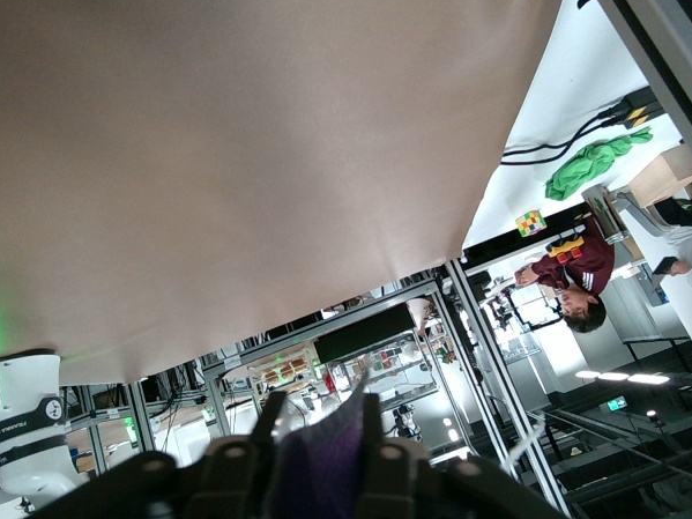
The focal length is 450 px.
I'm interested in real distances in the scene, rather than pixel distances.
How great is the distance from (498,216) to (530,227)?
0.20 m

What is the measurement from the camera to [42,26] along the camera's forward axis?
287 mm

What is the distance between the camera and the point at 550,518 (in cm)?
9.2

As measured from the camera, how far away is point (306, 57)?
396 mm

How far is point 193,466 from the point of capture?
11.8cm

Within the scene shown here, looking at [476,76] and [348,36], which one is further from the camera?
[476,76]

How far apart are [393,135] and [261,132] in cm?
18.8

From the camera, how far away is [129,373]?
1.38 metres

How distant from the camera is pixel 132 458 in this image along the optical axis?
11.2 centimetres

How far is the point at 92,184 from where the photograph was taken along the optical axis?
0.45 metres

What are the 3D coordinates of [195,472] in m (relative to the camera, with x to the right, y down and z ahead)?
(-0.038, 0.054, 0.114)

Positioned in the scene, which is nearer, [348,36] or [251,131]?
[348,36]

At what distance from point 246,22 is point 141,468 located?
0.33 meters

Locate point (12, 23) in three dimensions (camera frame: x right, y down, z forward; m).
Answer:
(-0.206, -0.145, 0.280)

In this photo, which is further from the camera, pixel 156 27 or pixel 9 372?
pixel 9 372

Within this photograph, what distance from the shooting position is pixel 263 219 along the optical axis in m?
0.68

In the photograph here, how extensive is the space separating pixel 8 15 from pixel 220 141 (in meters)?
0.20

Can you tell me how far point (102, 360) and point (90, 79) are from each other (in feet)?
3.12

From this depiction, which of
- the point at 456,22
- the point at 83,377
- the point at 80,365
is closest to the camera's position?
the point at 456,22

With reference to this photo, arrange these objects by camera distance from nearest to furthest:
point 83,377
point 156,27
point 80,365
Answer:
point 156,27 < point 80,365 < point 83,377

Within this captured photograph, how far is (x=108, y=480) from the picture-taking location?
107 millimetres

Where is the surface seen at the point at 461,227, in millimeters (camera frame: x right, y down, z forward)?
(305, -85, 1178)

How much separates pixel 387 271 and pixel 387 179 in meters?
0.66
